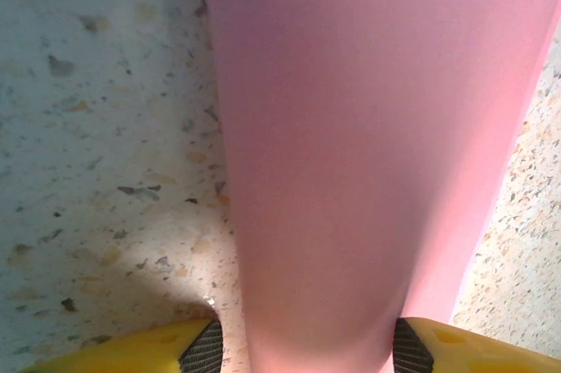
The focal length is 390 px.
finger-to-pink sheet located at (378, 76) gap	0.061 m
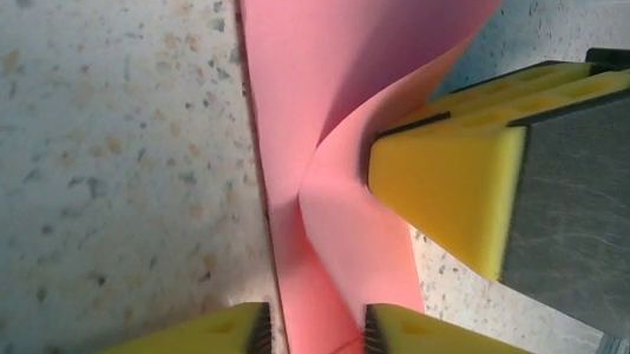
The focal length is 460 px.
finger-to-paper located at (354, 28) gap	0.072 m
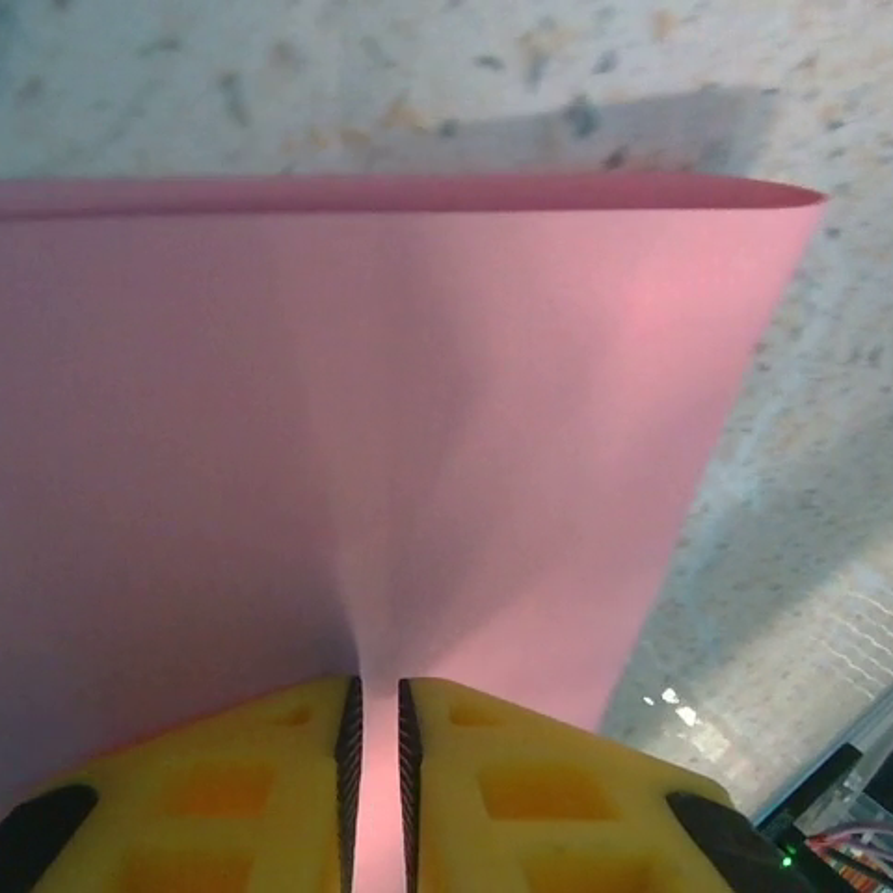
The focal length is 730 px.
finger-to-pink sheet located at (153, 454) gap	0.052 m
